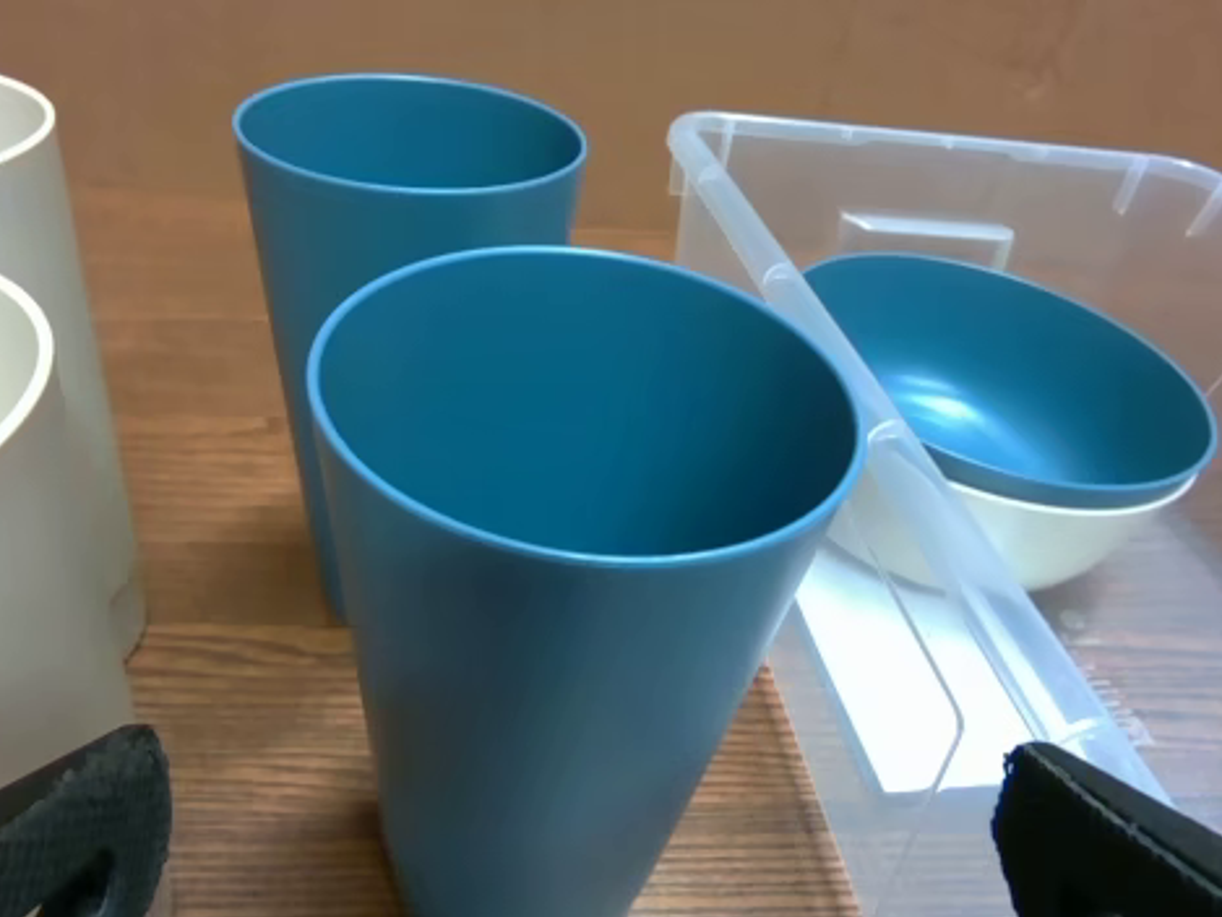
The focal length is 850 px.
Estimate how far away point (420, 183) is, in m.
0.263
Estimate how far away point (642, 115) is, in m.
0.560
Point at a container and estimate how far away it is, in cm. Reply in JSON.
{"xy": [1179, 665], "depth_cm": 33.3}
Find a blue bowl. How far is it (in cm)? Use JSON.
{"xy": [1059, 415], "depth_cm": 36.9}
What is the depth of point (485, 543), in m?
0.112
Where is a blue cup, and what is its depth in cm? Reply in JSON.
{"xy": [590, 433], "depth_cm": 19.9}
